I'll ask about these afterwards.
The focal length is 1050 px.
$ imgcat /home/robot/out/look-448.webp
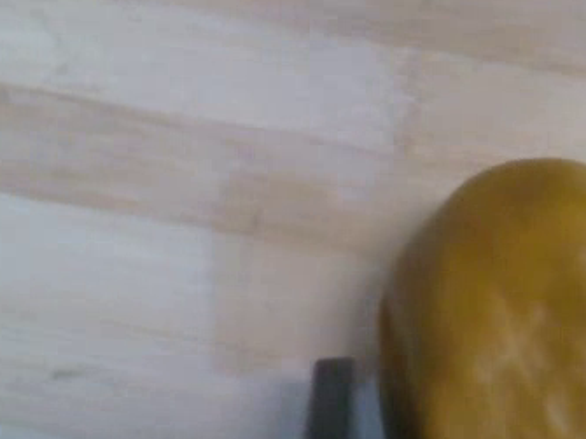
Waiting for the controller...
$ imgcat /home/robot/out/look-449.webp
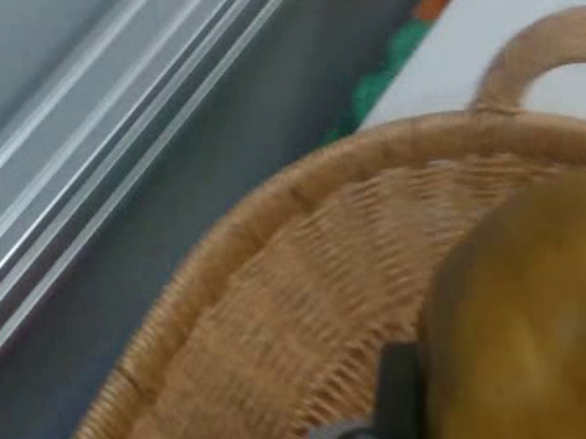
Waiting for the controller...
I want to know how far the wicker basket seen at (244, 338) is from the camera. 41.6 centimetres
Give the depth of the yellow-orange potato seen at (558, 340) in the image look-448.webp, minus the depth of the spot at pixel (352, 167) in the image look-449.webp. -25.7 centimetres
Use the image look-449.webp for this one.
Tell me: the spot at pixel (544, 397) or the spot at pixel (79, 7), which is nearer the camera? the spot at pixel (544, 397)
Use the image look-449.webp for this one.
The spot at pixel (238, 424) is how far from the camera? 41.3 centimetres
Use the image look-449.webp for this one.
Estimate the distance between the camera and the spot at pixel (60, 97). 53.3 centimetres
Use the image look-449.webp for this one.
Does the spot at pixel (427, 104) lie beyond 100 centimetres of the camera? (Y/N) N
